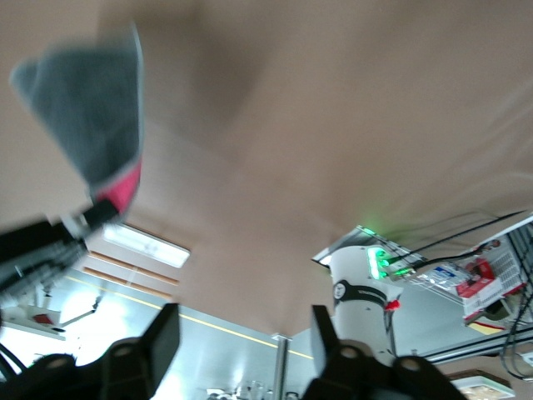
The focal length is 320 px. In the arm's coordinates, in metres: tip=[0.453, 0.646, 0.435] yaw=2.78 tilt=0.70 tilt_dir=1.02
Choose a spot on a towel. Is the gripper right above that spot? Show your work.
Towel: pixel (92, 116)
Where the gripper would land: (303, 27)
Error right in the image ≈ -0.238 m
Error up in the image ≈ -0.047 m
Image right, in the arm's axes = (cos(yaw), sin(yaw)) = (cos(2.78), sin(2.78)) = (-0.935, 0.354)
Image up, in the arm's axes = (-sin(yaw), cos(yaw)) = (-0.354, -0.935)
Move = error right × image right + error up × image up = -0.238 × (-0.935, 0.354) + (-0.047) × (-0.354, -0.935) = (0.239, -0.040) m
Goal = tip + move = (0.453, 0.646) + (0.239, -0.040) = (0.692, 0.606) m
Length of the move = √(0.239² + (-0.040)²) = 0.242 m
Lined up (within 0.02 m)? 0.242 ≥ 0.02, so no
